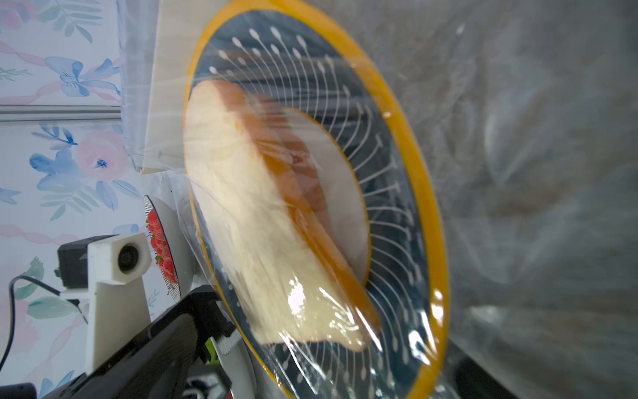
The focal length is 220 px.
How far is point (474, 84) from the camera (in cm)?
7.2
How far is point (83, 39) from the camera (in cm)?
46.2
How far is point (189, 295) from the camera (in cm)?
21.7
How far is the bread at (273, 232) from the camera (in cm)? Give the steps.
Actual size ≈ 13.8 cm
Edges: (206, 81), (322, 340)
Size in the image = √((322 - 206)² + (340 - 81)²) = 284 px
Distance from the camera = focal length × actual size / size in the image = 220 × 13.8 / 284 = 10.7 cm
